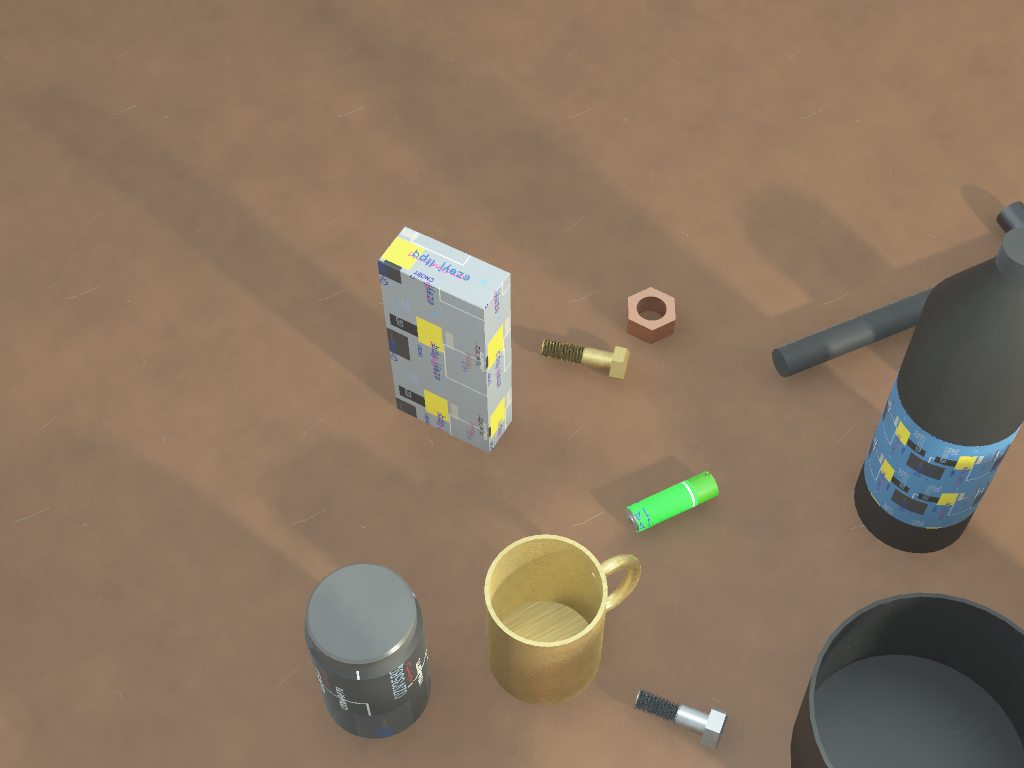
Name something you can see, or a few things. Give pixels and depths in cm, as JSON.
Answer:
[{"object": "bottle", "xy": [949, 407], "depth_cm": 93.9}, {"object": "jar", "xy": [368, 650], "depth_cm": 91.3}]

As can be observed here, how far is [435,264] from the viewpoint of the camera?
39.67 inches

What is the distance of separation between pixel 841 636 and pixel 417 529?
32.8 centimetres

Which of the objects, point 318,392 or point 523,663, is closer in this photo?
point 523,663

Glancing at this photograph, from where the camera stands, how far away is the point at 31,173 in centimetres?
131.2

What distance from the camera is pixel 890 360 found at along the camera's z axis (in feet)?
3.914

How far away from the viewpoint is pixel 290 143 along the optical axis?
52.38 inches

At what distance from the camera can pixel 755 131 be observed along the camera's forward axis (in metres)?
1.335

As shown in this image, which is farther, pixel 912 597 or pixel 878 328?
pixel 878 328

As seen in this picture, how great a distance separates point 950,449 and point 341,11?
76.5 cm

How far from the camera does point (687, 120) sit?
4.406 feet

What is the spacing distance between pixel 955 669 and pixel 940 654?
0.72 inches

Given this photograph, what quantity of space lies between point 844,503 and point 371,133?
1.794 ft

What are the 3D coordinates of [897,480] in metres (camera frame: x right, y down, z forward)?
(0.274, 0.069, 1.034)

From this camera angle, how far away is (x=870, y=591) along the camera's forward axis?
107.8cm

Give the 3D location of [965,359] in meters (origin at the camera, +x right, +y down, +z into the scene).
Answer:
(0.281, -0.015, 0.903)

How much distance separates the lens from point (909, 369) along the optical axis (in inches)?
37.84

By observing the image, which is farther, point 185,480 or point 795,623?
point 185,480
